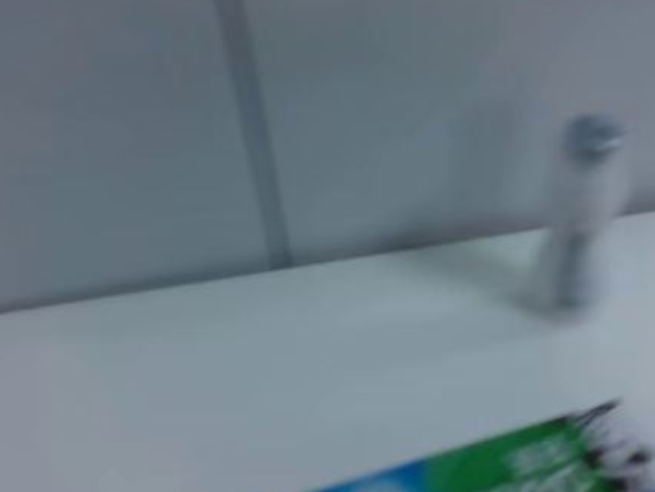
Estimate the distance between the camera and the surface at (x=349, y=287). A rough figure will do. 24 inches
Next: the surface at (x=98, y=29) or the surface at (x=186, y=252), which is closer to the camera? the surface at (x=98, y=29)
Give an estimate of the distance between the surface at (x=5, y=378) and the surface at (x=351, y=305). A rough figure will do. 8 inches
